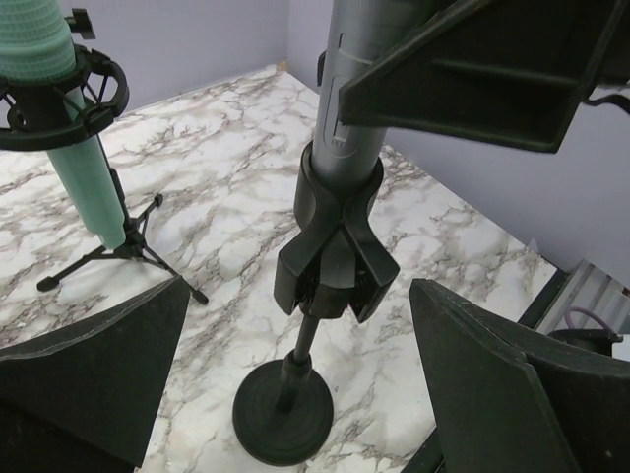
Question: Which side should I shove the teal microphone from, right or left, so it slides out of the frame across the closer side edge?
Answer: Right

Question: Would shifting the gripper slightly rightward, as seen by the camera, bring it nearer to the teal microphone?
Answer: No

